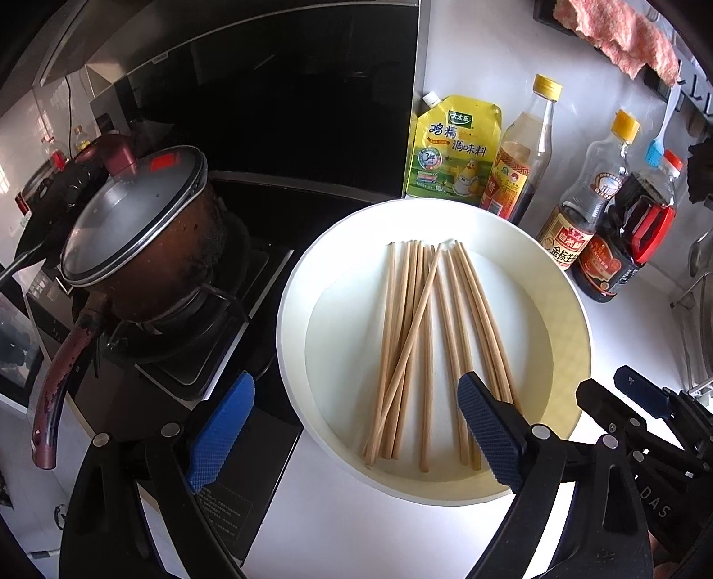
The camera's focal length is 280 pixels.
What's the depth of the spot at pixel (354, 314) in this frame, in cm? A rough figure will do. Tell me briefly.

The camera is separated from the spot at pixel (354, 314) by 27 centimetres.

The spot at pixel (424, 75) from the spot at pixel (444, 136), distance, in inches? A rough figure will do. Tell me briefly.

Going straight from the spot at pixel (424, 75) to the spot at pixel (444, 136) covers 4 inches.

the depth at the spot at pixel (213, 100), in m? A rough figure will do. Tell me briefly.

The depth of the spot at pixel (213, 100) is 0.35 metres.

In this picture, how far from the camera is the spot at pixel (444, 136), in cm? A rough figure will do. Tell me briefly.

From where the picture was taken, the spot at pixel (444, 136) is about 34 centimetres away.

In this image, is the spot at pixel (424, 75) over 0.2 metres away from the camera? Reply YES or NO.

YES

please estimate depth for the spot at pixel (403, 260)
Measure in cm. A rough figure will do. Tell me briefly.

The estimated depth of the spot at pixel (403, 260) from the camera is 31 centimetres.

